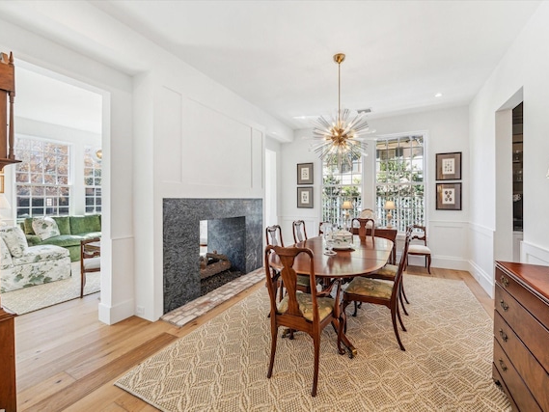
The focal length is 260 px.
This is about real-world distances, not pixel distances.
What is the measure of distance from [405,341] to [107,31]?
3946mm

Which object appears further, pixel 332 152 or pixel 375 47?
pixel 332 152

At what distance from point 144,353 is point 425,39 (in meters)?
4.06

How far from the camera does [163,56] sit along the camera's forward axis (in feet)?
9.75

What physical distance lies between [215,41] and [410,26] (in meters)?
1.98

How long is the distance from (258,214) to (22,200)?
193 inches

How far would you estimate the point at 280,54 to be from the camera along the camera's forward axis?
3.03 metres

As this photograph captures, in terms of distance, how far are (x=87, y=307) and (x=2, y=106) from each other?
9.38 ft

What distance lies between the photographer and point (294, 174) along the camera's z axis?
6.31m

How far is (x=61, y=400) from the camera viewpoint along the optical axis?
1.79 meters

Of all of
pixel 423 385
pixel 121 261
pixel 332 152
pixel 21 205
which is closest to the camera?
pixel 423 385

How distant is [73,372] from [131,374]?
480mm

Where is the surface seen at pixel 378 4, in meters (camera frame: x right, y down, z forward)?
(0.90, -1.73, 2.19)

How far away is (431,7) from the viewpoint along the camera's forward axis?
2.21 m

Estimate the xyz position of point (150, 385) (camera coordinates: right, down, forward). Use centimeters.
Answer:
(-88, 128, 189)

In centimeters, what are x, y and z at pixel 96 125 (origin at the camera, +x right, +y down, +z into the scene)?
(-399, -180, 599)

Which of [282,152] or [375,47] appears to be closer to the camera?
[375,47]

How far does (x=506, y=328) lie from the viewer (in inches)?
63.3

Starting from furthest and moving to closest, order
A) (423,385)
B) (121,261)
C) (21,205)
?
(21,205) > (121,261) > (423,385)

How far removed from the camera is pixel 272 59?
10.3 feet

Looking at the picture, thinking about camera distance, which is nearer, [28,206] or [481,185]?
[481,185]

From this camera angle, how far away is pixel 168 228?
3020 millimetres

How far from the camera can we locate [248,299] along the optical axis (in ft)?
11.2
